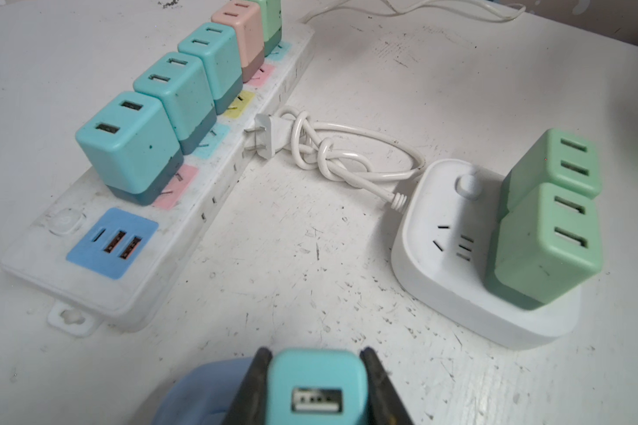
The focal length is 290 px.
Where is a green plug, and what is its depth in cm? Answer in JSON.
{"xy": [544, 255], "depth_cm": 12.3}
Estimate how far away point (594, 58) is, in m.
0.372
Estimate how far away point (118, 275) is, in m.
0.148
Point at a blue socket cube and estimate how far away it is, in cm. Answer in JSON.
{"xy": [212, 41], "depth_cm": 19.5}
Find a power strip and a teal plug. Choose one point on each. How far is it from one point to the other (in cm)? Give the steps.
Power strip: pixel (122, 301), depth ≈ 14.1 cm
Teal plug: pixel (128, 141), depth ≈ 14.4 cm
Gap in the image plane ≈ 7.2 cm
Depth gap = 14.4 − 14.1 = 0.3 cm
Total distance = √(gap in the image plane² + depth gap²) = √(7.2² + 0.3²) = 7.2 cm
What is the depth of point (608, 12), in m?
0.438
